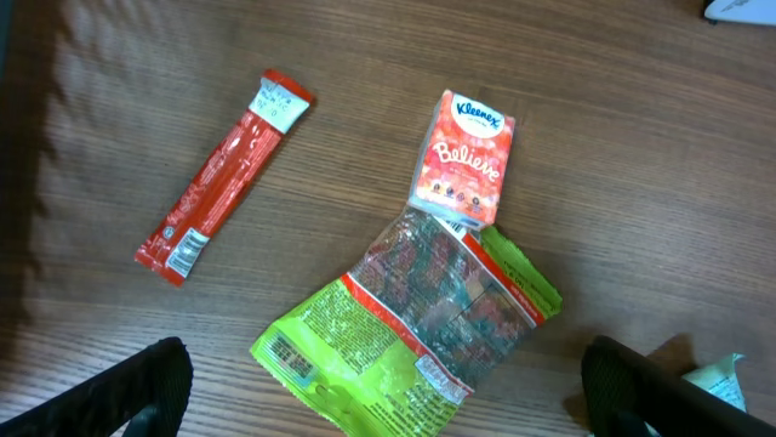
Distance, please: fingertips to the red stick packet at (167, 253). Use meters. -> about 0.211 m
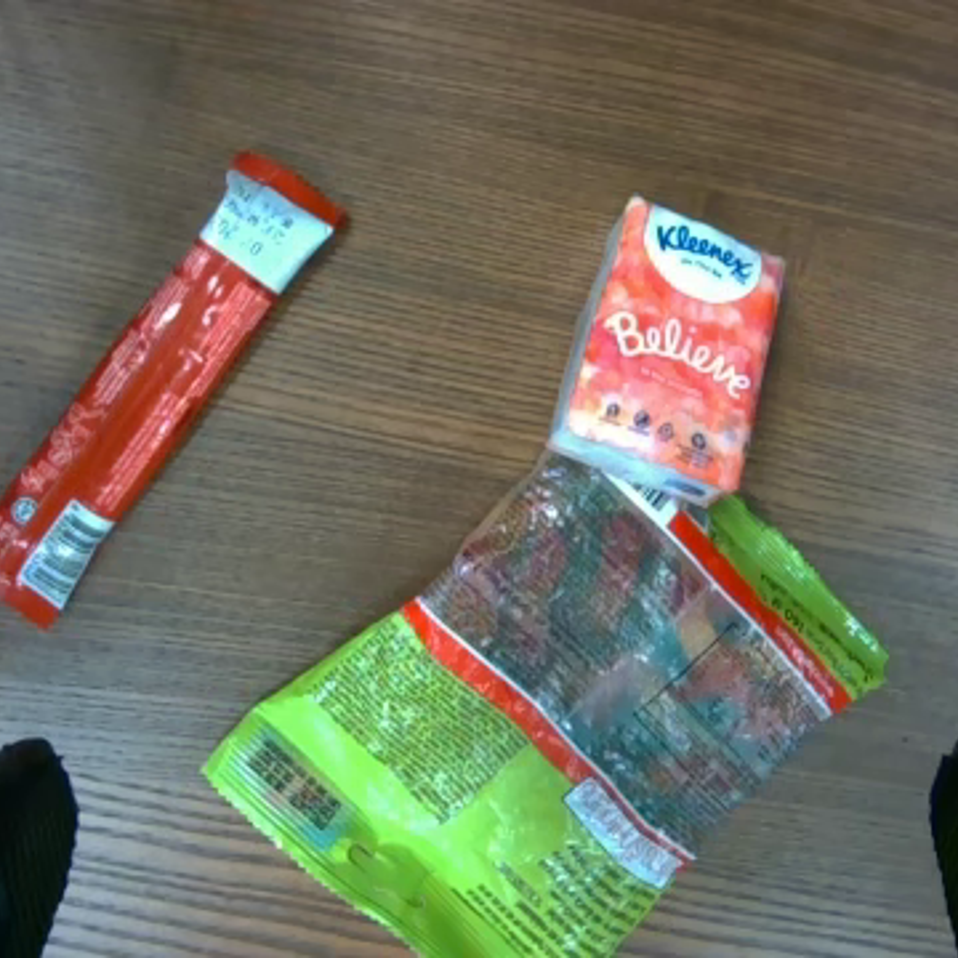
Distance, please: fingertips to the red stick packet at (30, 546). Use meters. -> about 0.209 m
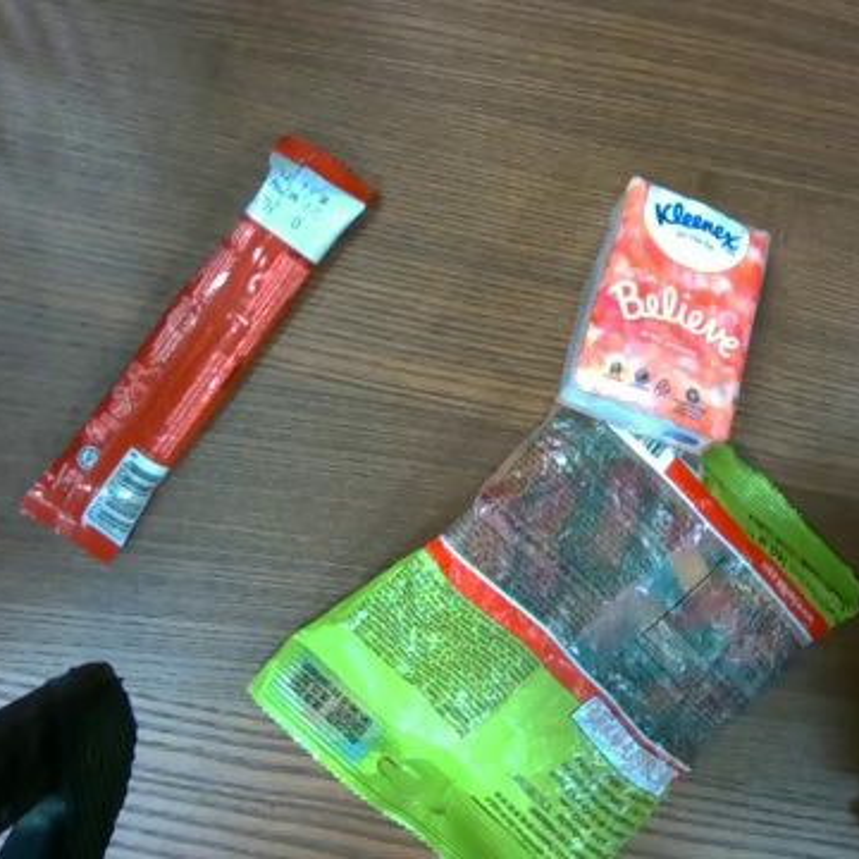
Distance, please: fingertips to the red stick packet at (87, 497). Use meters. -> about 0.211 m
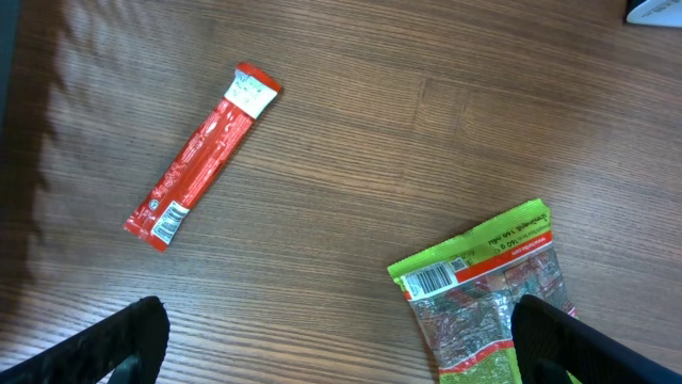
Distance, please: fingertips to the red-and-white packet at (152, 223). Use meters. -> about 0.210 m
